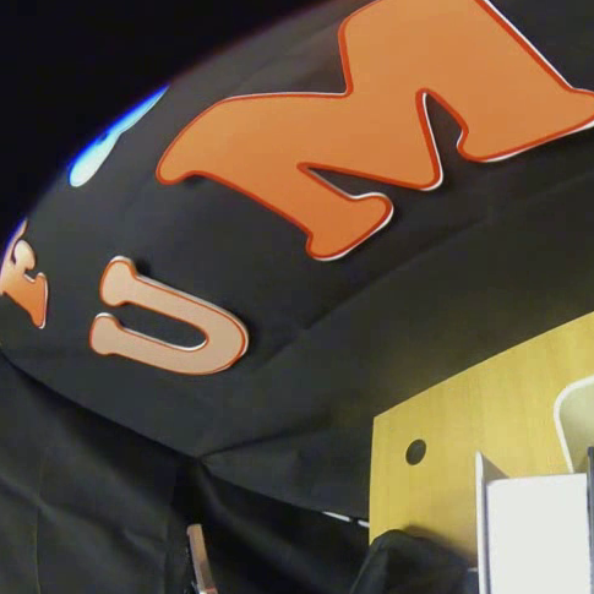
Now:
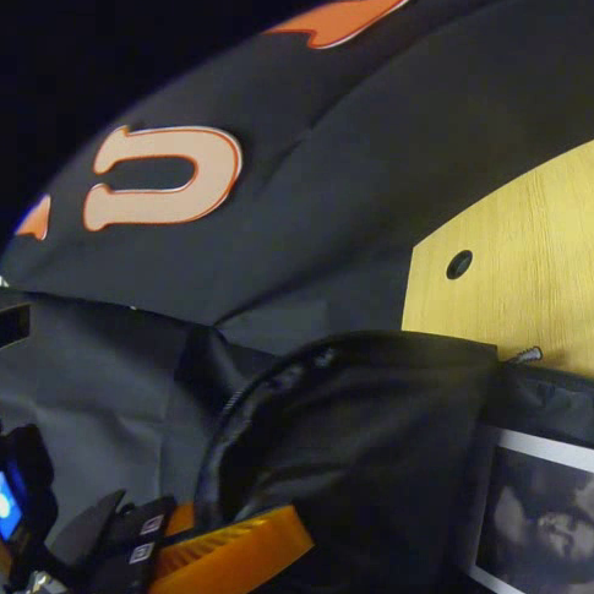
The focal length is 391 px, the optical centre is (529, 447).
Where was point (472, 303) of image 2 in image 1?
[428, 487]
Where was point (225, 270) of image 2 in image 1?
[218, 420]
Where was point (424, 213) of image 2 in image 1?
[384, 397]
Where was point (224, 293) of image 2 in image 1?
[213, 436]
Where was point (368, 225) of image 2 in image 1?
[340, 403]
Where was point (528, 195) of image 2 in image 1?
[465, 396]
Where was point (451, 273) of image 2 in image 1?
[409, 458]
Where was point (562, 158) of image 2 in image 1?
[491, 364]
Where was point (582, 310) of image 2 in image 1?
hidden
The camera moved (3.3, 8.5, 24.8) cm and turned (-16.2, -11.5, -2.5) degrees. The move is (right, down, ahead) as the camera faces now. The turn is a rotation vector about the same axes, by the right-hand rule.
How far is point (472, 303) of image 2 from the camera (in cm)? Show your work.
In image 1: (428, 487)
Lens distortion: too large to triangulate
Estimated depth ≈ 49.4 cm
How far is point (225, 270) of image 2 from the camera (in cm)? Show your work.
In image 1: (218, 420)
Lens distortion: too large to triangulate
Estimated depth ≈ 50.6 cm
